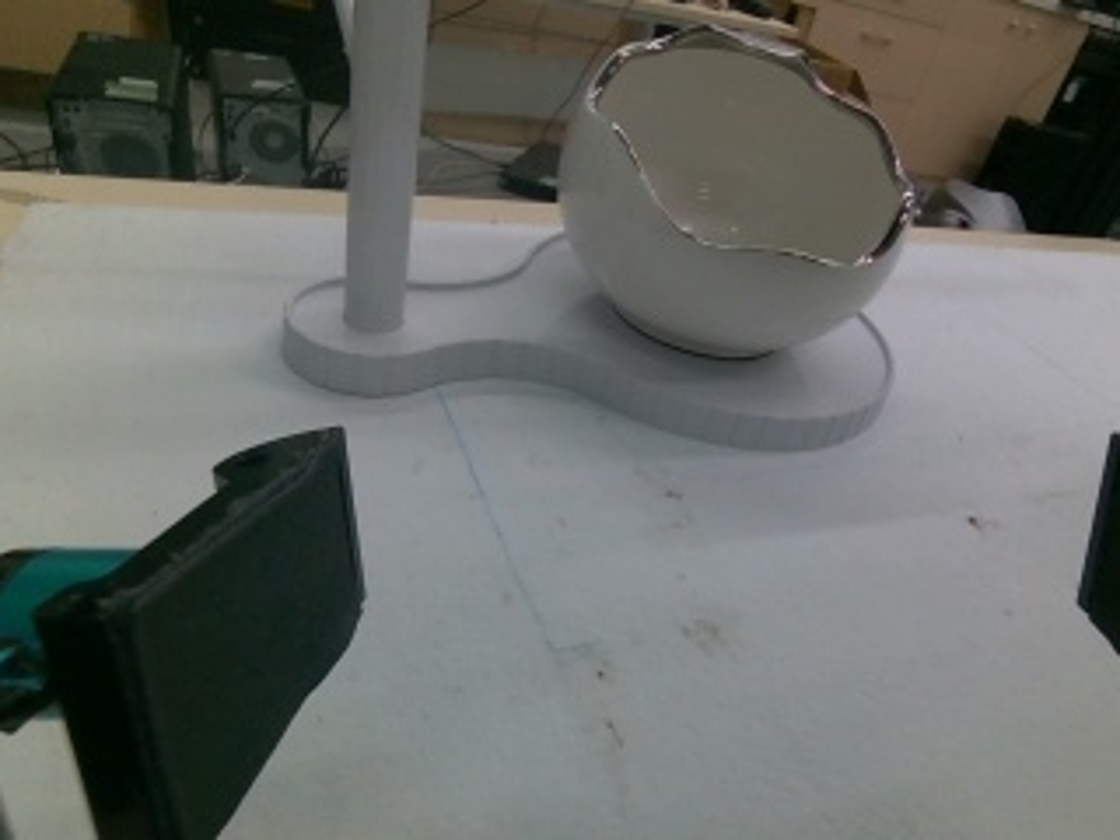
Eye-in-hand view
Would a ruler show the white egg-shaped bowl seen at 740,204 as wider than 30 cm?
No
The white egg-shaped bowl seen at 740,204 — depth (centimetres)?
34.3 cm
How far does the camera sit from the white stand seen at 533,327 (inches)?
11.4 in
